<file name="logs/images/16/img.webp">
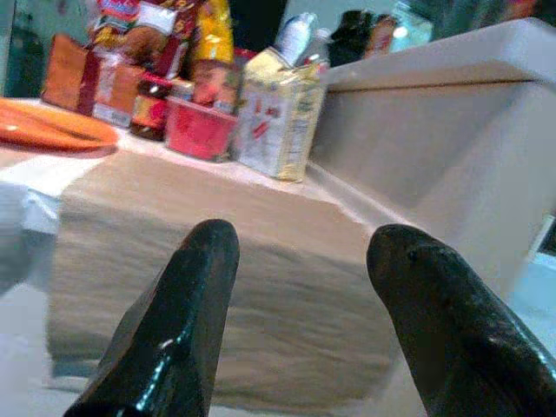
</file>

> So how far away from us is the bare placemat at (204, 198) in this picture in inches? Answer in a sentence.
The camera is 14.1 in from the bare placemat at (204, 198).
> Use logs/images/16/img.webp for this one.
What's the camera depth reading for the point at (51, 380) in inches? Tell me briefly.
Approximately 12.5 in.
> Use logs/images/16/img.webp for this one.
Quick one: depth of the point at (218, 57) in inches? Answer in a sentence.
It's roughly 25.4 in from the lens.
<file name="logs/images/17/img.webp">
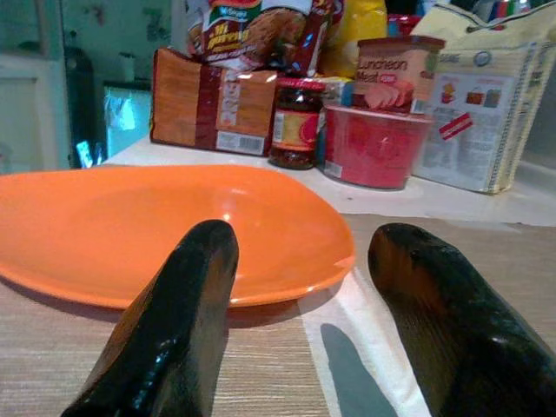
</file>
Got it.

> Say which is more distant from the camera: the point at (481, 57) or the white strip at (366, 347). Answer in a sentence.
That's the point at (481, 57).
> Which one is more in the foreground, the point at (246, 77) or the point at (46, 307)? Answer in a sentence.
That would be the point at (46, 307).
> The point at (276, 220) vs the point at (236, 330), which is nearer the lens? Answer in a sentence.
The point at (236, 330) is closer to the camera.
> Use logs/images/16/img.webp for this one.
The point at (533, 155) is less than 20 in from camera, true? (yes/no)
yes
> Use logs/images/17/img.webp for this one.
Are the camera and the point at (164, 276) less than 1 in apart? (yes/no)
no
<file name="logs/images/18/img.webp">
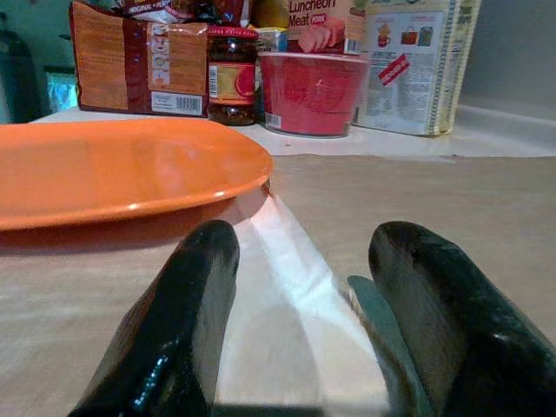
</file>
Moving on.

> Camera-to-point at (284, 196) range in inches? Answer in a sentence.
The camera is 7.7 in from the point at (284, 196).
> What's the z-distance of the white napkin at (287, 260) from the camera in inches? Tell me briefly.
Roughly 5.2 in.
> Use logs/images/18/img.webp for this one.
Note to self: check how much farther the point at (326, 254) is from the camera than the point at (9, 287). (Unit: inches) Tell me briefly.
Roughly 1.3 in.
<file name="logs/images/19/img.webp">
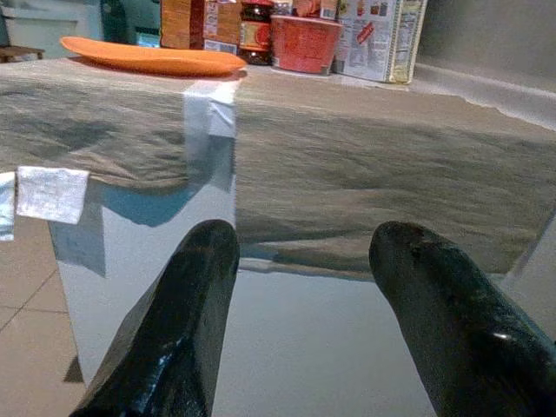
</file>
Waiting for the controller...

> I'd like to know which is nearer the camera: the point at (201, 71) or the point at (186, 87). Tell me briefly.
Should be the point at (186, 87).
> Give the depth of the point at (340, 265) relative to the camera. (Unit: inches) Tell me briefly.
About 15.4 in from the camera.
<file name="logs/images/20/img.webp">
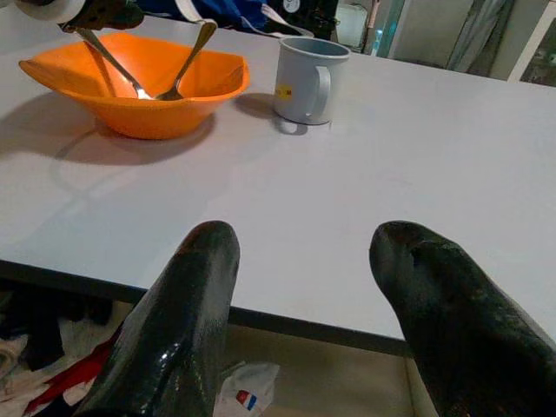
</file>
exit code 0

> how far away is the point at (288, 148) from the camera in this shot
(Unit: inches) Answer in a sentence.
I'd say 14.1 in.
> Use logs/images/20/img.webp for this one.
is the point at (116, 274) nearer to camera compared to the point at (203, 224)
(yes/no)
no
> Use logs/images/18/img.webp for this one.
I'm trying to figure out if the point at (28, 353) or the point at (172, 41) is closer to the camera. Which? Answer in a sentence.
That's the point at (28, 353).
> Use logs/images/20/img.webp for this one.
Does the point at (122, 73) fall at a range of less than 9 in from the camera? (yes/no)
no
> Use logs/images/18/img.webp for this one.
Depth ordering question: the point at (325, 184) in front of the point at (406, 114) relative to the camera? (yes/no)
yes
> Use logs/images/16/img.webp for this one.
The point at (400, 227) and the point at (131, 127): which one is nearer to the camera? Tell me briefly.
The point at (400, 227).
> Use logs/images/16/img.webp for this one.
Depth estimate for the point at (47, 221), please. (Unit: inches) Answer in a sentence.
That's 10.1 in.
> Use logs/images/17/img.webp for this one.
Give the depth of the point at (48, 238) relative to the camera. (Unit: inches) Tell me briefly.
7.0 in or so.
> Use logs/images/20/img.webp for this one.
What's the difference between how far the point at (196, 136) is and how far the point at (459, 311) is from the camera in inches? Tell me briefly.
11.3 in.
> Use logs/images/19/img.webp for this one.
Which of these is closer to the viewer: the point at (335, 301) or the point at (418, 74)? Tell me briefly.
Looks like the point at (335, 301).
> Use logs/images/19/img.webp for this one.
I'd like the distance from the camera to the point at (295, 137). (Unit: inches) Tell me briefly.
12.4 in.
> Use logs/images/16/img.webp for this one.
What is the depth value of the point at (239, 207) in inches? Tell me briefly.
14.5 in, roughly.
